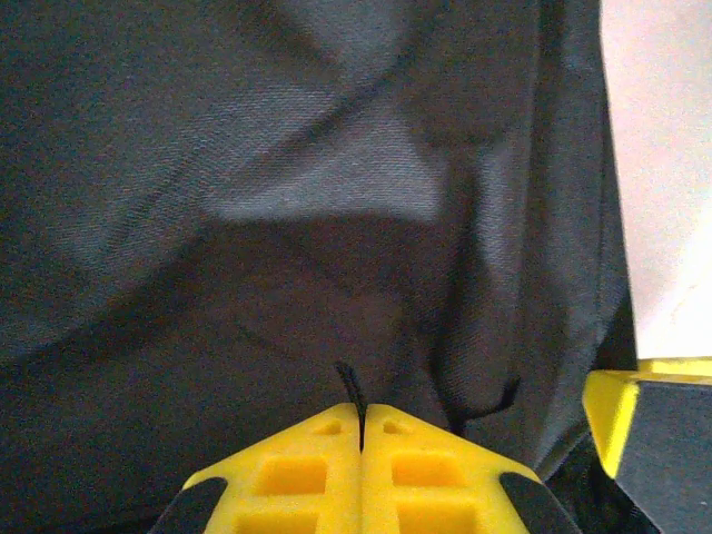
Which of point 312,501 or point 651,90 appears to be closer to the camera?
point 312,501

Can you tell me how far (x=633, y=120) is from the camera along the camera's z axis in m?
0.257

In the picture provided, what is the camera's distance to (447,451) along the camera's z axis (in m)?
0.071

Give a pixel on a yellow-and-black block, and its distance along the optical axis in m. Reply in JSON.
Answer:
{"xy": [651, 428], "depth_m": 0.135}

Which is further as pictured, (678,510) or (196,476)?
(678,510)

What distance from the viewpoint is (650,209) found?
0.853 feet

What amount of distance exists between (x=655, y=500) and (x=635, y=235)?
169 mm

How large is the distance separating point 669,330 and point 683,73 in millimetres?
159

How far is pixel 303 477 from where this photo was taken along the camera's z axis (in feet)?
0.240

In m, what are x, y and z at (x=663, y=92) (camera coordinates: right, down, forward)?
(0.187, -0.104, 0.264)

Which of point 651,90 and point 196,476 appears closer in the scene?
point 196,476

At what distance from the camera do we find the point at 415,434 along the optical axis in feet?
0.252

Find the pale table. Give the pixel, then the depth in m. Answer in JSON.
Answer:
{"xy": [662, 167], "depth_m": 0.263}

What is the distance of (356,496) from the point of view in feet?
0.200

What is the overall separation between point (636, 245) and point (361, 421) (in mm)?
243

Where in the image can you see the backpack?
(279, 223)

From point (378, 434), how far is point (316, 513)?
0.84 inches

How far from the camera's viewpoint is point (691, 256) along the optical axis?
0.881ft

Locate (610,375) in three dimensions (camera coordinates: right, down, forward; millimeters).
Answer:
(90, 39, 154)

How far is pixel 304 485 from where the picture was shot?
0.074 metres
